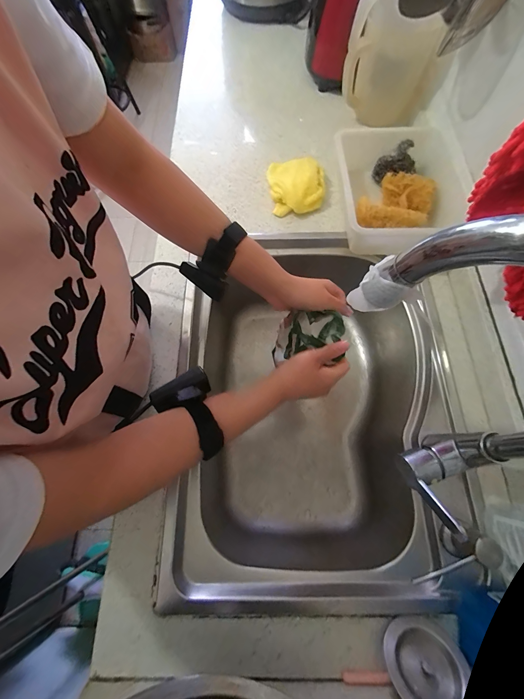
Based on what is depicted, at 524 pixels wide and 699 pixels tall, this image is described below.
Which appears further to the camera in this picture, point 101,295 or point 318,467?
point 318,467

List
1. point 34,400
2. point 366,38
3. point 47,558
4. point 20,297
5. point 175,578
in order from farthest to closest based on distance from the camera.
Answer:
point 47,558
point 366,38
point 175,578
point 34,400
point 20,297

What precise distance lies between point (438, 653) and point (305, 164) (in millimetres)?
742

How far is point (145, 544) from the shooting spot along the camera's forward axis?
37.7 centimetres

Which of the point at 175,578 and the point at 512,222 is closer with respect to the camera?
the point at 512,222

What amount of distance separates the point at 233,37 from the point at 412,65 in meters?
0.53

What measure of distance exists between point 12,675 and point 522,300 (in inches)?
51.71

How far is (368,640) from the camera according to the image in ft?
1.10

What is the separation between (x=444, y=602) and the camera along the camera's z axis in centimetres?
34.8

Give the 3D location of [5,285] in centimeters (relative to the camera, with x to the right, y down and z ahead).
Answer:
(-15.3, -3.8, 17.1)

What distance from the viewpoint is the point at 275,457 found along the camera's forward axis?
0.60 meters

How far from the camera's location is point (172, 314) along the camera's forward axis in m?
0.49

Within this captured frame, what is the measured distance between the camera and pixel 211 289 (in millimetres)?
397

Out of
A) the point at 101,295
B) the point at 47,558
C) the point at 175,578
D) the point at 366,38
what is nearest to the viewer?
the point at 101,295

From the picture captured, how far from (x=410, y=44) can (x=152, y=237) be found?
595 mm

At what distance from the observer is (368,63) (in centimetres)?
55.8

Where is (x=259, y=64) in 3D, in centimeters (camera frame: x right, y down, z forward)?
(-0.7, -74.9, 75.3)

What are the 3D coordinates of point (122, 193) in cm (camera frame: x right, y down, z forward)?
(-15.3, -17.1, 31.5)

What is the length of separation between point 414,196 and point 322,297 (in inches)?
11.25

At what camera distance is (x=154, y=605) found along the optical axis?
0.35m

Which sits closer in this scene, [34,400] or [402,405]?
[34,400]

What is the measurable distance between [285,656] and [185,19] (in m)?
2.80

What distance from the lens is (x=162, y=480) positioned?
11.12 inches
